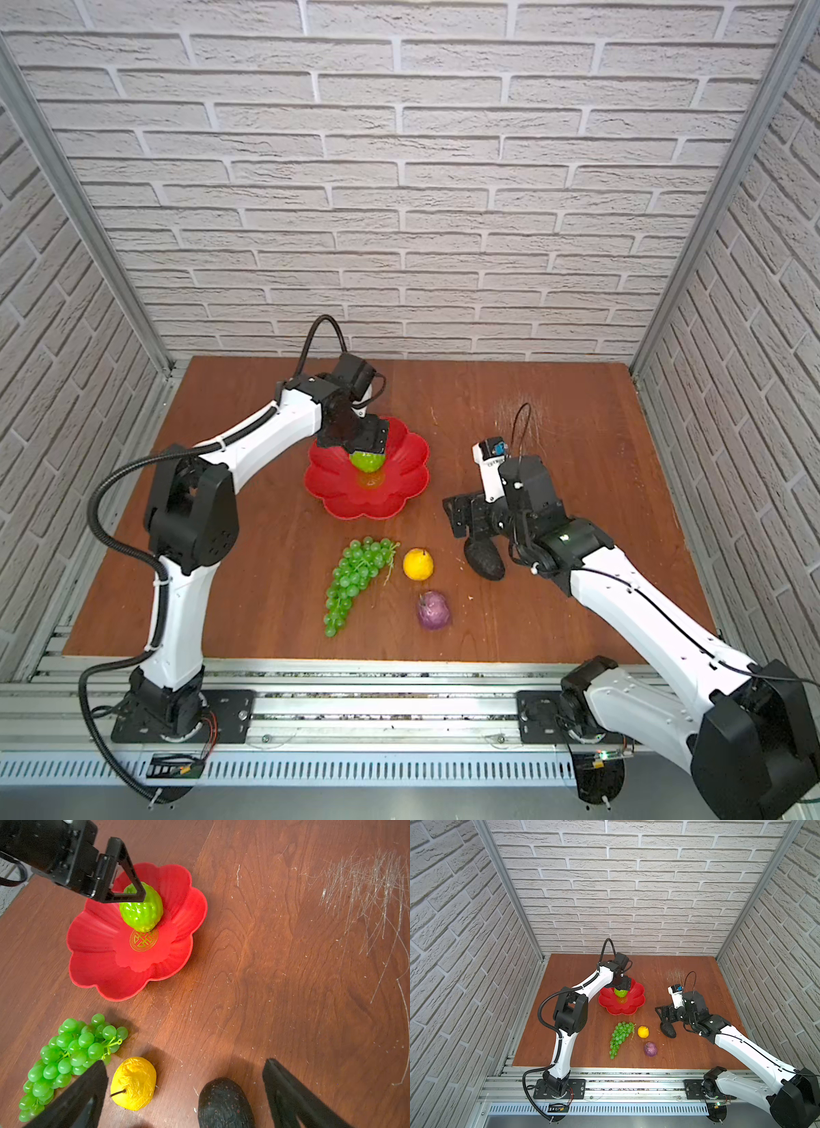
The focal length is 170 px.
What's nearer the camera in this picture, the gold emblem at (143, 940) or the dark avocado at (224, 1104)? The dark avocado
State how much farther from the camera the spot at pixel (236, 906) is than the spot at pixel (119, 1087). Approximately 131 millimetres
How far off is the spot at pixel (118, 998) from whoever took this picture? Approximately 232 millimetres
